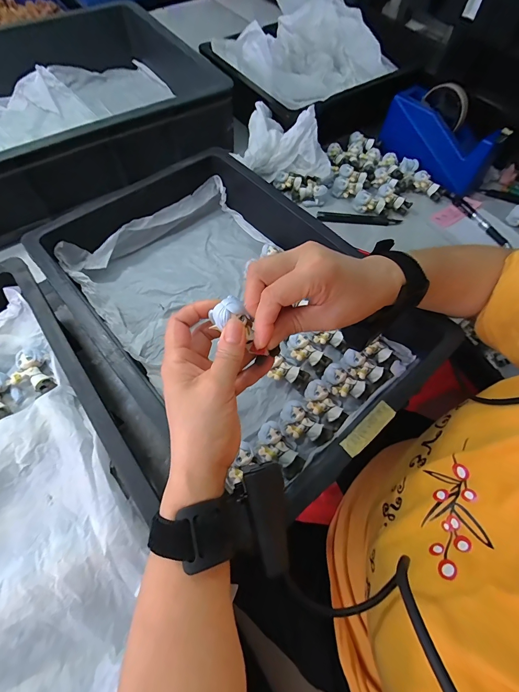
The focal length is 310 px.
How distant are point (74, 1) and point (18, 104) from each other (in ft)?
5.39

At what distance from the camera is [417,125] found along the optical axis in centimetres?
52.1

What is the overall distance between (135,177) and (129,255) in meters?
0.16

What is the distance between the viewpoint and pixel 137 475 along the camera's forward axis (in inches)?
10.62

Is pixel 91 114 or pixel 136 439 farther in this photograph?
pixel 91 114

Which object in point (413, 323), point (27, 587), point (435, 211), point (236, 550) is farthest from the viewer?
point (435, 211)

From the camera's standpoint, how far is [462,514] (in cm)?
24.8

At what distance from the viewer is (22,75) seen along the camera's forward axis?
0.64 metres

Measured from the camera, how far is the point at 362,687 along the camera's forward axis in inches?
14.01

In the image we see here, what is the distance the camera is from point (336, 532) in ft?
1.46

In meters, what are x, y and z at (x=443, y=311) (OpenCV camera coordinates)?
(0.201, -0.038, 0.343)

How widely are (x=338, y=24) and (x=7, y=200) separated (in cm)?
68.3

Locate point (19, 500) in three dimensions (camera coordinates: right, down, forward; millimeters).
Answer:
(-229, 147, 300)

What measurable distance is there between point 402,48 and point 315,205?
43.2 cm

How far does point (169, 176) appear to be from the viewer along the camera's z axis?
47.1 cm

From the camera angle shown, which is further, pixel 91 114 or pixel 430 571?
pixel 91 114

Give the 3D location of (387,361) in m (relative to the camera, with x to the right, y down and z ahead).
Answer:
(0.167, 0.021, 0.411)

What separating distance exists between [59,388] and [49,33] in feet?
2.45

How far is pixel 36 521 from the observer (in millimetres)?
287

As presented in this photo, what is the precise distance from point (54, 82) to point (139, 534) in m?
0.85

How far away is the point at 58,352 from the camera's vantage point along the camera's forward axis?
1.052ft

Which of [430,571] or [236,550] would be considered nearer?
[236,550]

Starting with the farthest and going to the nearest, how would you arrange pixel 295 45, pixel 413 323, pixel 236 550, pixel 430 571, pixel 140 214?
pixel 295 45, pixel 140 214, pixel 413 323, pixel 430 571, pixel 236 550
